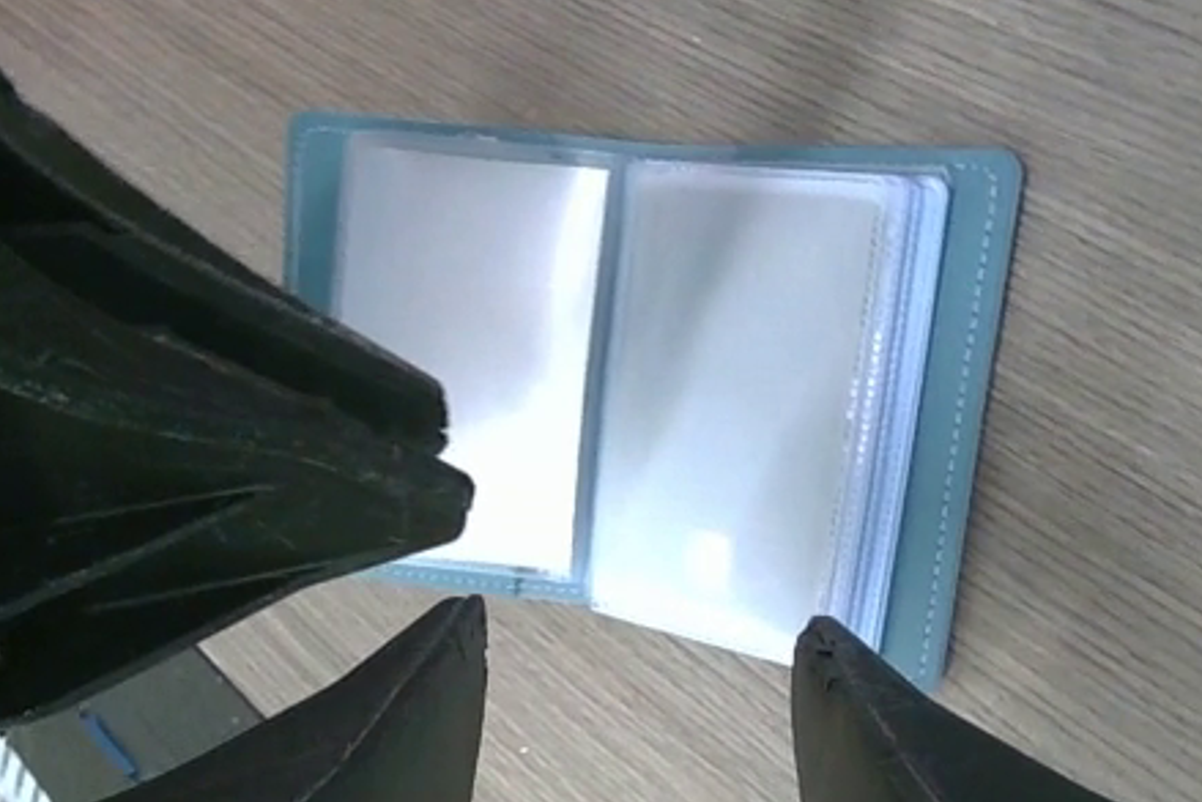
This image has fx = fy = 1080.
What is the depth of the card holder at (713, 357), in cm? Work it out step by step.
True span ≈ 9.9 cm
Edges: (630, 620), (656, 147)
Apparent span = √((656 - 630)² + (620 - 147)²) = 474 px
Distance from the camera = focal length × true span / apparent span = 1080 × 9.9 / 474 = 22.6 cm
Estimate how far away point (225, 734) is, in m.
0.33
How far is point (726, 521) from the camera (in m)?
0.22
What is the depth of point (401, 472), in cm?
16.7
